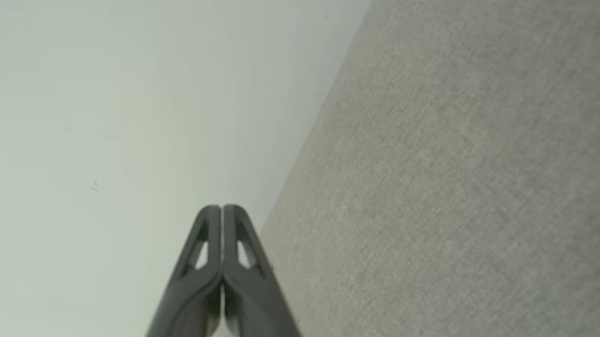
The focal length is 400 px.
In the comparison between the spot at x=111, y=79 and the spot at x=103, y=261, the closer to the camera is the spot at x=111, y=79.
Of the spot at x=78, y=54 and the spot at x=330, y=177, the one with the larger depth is the spot at x=78, y=54.
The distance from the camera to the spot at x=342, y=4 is 58.4 cm.
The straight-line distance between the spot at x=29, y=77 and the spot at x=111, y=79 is 12.2 cm.
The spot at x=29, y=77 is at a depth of 52.9 cm.
